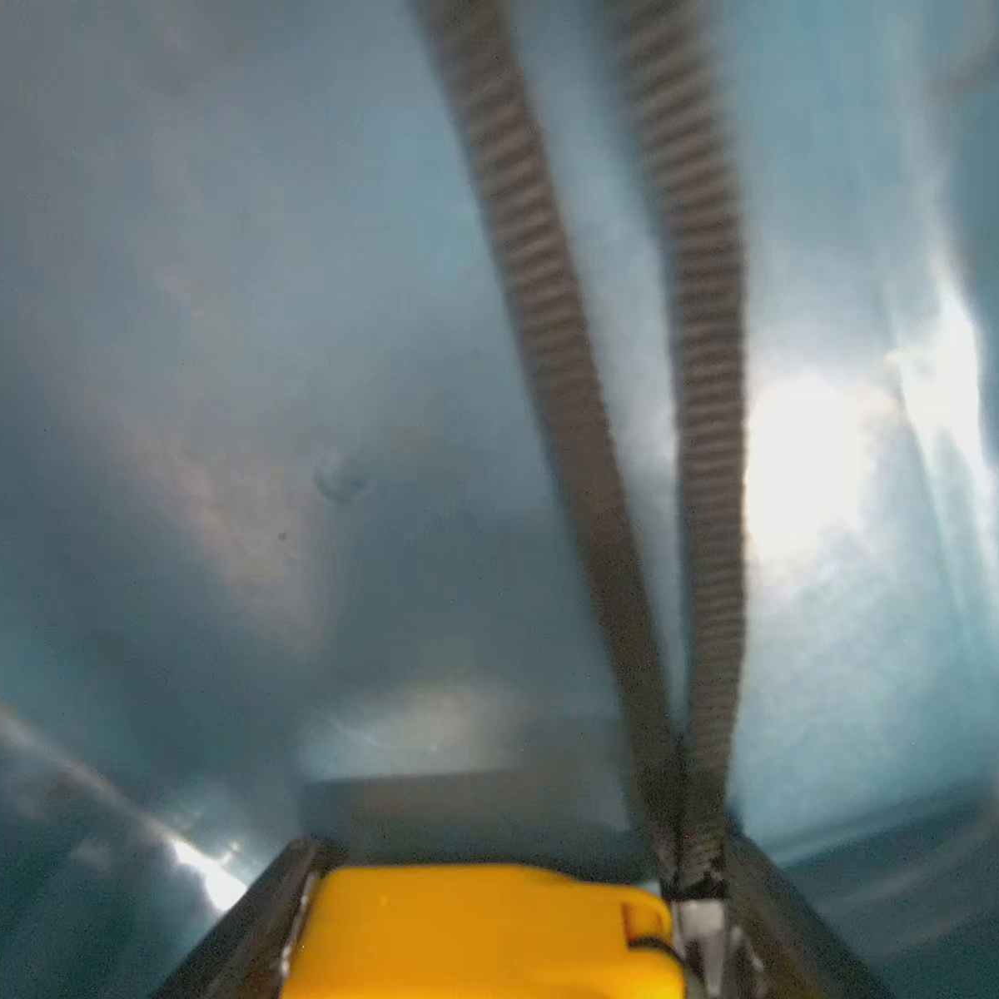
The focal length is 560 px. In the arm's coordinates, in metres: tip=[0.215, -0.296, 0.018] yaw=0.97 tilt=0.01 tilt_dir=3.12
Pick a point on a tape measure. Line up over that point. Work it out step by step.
Tape measure: at (483, 934)
Spot straight below the gripper: (479, 842)
Offset right in the picture: about 0.000 m
Offset up in the picture: about 0.006 m (measured parallel to the ground, though from here the point appears below the landing spot)
Picture right, in the arm's axes = (cos(yaw), sin(yaw)) = (cos(0.97), sin(0.97)) = (0.565, 0.825)
Picture up, in the arm's axes = (-sin(yaw), cos(yaw)) = (-0.825, 0.565)
Move = offset right * picture right + offset up * picture up = 0.000 * (0.565, 0.825) + 0.006 * (-0.825, 0.565) = (-0.005, 0.003) m
Goal = tip + move = (0.215, -0.296) + (-0.005, 0.003) = (0.210, -0.293) m
Length of the move = sqrt((-0.005)^2 + 0.003^2) = 0.006 m
Already lined up (within 0.02 m)? 0.006 < 0.02, so yes
